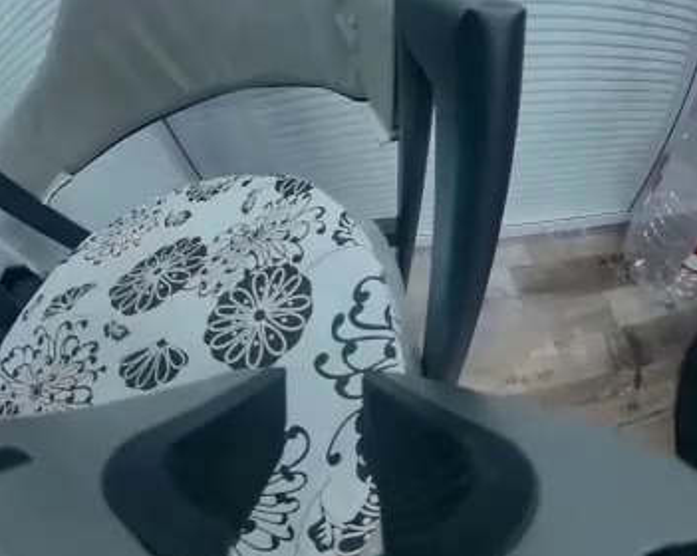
Distance of the point at (461, 165) from the lens? Give it in centimeters. Leave out the unit.
8.0
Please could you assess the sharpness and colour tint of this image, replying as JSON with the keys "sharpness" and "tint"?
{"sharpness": "slightly soft", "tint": "cool bluish"}
Work out which of pixel (574, 66) and pixel (588, 171) is closer to the camera.
pixel (574, 66)
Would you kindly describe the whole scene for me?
The camera looks down past two dark gripper fingers at a chair with a dark frame, a greyish backrest and a pale seat covered in a black floral pattern. Behind it are white, horizontally ridged surfaces that look like blinds, and a wood-look floor shows on the right. Some clear, shiny plastic is partly visible at the right edge.
From the camera's viewpoint, is the wooden floor at (568, 306) closer in than pixel (88, 64)? Yes or no?
no
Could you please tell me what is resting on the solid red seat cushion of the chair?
The seat is white with black flowers, not red.
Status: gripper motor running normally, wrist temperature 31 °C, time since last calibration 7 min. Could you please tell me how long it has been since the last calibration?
It has been 7 minutes since the last calibration.
